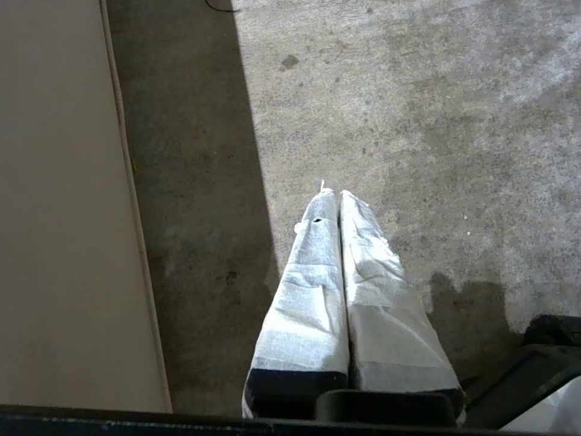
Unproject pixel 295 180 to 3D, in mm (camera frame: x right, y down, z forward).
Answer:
(7, -55, 580)

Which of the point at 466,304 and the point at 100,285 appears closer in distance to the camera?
the point at 100,285

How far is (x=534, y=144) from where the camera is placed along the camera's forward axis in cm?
56.0

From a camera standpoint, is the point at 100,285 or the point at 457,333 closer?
the point at 100,285

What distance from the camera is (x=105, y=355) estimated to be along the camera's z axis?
317 millimetres

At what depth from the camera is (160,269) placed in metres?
0.589

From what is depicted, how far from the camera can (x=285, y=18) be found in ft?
1.922

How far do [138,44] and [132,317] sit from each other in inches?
16.82

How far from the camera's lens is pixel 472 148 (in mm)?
565

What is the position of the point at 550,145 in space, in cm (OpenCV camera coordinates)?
(37.9, -10.6, 55.9)

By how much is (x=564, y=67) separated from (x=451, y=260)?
0.326 meters

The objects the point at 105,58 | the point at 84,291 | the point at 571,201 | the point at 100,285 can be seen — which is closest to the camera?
the point at 84,291

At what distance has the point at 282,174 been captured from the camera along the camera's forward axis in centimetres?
58.1

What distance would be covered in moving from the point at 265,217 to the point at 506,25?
17.81 inches

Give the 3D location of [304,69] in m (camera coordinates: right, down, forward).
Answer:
(0.020, -0.220, 0.582)

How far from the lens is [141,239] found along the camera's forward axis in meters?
0.440

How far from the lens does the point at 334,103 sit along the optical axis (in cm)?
57.8

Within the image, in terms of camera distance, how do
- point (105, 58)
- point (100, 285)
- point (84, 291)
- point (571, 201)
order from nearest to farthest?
1. point (84, 291)
2. point (100, 285)
3. point (105, 58)
4. point (571, 201)

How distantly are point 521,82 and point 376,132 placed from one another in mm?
225

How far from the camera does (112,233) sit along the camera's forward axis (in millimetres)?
367

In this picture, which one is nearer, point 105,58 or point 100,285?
point 100,285

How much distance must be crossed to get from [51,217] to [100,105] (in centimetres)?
16.7

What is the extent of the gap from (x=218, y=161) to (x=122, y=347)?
31.3 cm
